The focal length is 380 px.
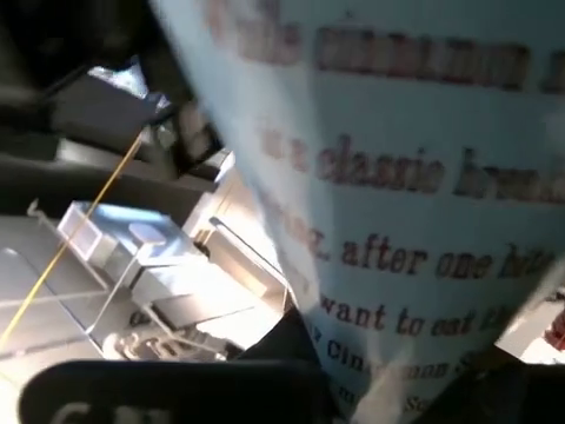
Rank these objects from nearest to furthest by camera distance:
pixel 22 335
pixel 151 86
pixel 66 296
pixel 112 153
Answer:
pixel 151 86 → pixel 22 335 → pixel 66 296 → pixel 112 153

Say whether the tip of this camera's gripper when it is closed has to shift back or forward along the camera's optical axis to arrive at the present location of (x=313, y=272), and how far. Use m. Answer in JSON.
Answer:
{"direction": "back", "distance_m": 0.049}

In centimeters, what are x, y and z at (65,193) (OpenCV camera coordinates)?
(-212.3, -17.9, 391.4)

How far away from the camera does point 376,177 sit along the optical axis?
1.90 inches

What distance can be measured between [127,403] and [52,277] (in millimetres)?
3893

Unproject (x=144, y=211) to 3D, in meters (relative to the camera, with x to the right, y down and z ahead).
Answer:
(-1.571, -0.007, 4.502)

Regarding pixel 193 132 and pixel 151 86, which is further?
pixel 193 132

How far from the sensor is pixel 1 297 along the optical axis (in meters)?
2.93

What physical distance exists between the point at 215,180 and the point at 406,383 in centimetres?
500.0

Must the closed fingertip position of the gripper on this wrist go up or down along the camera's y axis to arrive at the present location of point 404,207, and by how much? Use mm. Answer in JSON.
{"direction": "up", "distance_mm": 21}

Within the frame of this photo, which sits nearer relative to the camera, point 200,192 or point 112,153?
point 112,153

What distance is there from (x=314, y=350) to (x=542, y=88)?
0.161 ft

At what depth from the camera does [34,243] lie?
12.039ft

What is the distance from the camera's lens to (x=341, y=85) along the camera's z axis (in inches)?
1.77

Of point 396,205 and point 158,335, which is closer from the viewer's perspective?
point 396,205

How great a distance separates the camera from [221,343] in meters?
3.20

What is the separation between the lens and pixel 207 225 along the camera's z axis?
15.345 ft

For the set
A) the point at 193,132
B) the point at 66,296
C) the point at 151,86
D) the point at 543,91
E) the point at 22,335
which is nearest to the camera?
the point at 543,91

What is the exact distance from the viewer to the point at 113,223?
12.948ft

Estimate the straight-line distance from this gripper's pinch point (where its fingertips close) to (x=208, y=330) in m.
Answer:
3.37

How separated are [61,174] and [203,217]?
5.084ft

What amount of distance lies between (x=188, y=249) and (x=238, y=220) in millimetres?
662

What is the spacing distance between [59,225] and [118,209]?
55.3cm

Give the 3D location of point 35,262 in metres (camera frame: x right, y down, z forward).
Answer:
(-2.125, 0.434, 3.458)

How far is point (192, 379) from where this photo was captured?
0.04 m

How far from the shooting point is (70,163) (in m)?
3.75

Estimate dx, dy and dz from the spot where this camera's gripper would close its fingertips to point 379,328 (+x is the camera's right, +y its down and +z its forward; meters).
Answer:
(-0.004, -0.002, -0.051)
